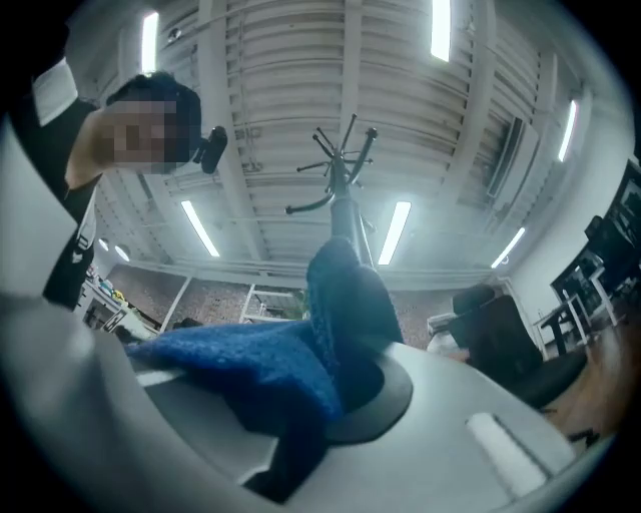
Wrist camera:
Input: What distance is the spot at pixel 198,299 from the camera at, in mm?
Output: Maybe 2839 mm.
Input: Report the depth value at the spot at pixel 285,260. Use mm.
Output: I'd estimate 3524 mm.
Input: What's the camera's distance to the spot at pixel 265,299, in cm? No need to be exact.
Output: Around 257 cm.
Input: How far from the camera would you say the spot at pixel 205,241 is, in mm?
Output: It's about 2338 mm away.
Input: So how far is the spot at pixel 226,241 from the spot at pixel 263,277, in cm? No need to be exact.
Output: Around 117 cm, point to point.
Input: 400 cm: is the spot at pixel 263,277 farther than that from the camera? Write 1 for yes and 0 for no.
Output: 0
